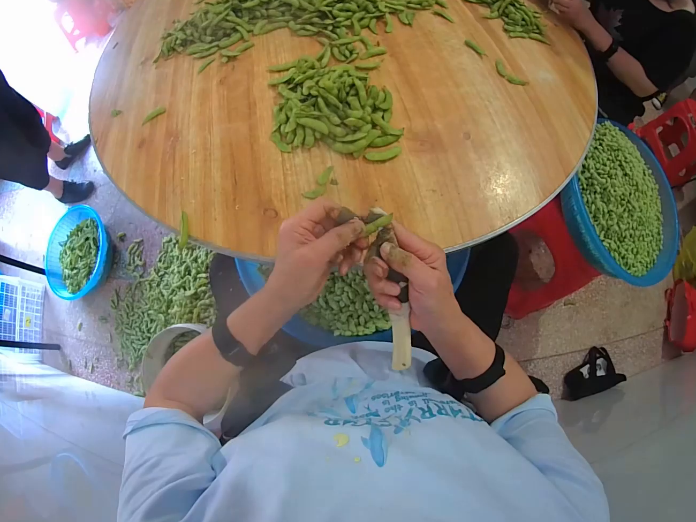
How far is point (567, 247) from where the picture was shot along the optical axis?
69.1 centimetres

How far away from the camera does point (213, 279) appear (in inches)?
26.29

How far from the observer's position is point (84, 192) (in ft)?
3.982

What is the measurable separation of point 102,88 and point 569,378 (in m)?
1.666

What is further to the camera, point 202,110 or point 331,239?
point 202,110

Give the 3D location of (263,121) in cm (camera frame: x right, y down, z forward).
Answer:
(-12.2, -20.5, 44.2)

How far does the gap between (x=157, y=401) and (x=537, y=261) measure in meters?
1.316

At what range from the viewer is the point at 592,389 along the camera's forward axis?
950 millimetres

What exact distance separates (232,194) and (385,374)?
0.313 meters

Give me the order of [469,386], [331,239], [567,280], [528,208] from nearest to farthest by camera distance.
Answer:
[331,239] < [469,386] < [528,208] < [567,280]

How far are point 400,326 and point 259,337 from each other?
152 mm

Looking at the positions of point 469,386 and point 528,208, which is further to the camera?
point 528,208

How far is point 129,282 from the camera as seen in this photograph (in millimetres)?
1162

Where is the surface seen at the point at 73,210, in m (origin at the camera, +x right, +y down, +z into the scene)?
(-1.269, -0.208, 1.118)

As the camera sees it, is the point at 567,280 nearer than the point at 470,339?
No

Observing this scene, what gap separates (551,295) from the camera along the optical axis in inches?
32.66

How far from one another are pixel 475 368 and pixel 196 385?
0.314 metres

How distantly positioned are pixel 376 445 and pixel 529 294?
32.46 inches

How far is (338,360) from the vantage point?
432 millimetres

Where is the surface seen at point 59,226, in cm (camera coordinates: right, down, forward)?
(-132.7, -12.9, 108.3)

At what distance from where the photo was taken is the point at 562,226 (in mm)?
680

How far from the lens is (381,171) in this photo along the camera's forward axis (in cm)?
42.3

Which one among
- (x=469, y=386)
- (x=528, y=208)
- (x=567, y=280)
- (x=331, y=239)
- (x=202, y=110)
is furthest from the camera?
(x=567, y=280)
